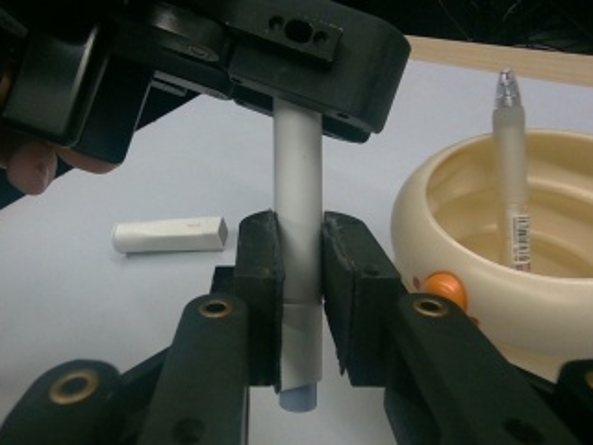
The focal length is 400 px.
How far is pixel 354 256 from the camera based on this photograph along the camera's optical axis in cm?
8.1

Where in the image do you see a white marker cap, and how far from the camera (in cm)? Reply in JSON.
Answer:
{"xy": [169, 234], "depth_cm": 29.4}

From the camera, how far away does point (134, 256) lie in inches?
12.32

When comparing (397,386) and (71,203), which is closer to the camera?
(397,386)

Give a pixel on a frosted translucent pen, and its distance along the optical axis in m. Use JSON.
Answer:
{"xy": [514, 167], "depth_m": 0.169}

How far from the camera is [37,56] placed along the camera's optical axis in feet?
0.31

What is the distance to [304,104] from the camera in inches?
3.29

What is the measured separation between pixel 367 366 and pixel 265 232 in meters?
0.03

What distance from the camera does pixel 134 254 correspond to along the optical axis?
314 millimetres

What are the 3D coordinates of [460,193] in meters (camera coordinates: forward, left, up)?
(0.200, -0.078, 0.014)

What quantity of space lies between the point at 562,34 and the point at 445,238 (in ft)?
6.13

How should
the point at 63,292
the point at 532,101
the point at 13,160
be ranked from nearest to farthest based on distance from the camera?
the point at 13,160, the point at 63,292, the point at 532,101

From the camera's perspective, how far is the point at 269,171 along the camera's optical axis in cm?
36.1

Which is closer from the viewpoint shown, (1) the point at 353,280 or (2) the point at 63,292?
(1) the point at 353,280

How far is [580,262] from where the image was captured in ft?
0.65

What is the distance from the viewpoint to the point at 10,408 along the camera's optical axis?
0.768ft

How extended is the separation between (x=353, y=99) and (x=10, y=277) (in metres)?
0.36

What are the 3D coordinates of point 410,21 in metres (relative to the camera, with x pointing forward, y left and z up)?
(1.486, -0.408, 0.726)

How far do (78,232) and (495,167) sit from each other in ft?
1.08
